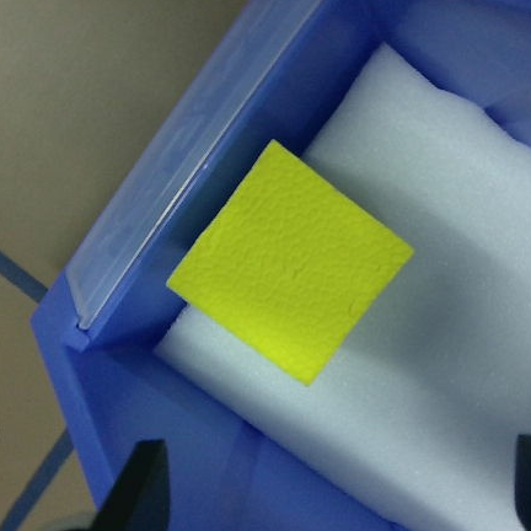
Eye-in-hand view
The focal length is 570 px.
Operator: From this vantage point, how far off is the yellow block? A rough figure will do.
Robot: 19 cm
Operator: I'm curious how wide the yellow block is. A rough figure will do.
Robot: 6 cm
